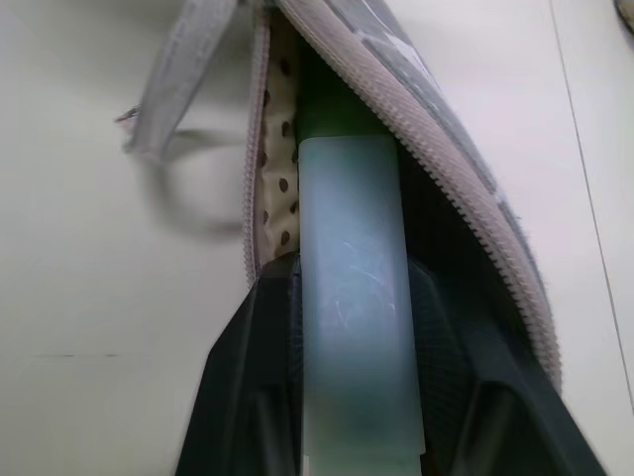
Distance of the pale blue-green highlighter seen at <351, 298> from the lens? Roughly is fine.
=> roughly 75 millimetres
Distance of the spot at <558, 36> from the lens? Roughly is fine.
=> roughly 297 millimetres
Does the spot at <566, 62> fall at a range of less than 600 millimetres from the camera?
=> yes
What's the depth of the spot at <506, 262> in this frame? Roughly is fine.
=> roughly 64 millimetres
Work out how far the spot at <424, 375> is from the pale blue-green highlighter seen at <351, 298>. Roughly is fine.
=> roughly 19 millimetres
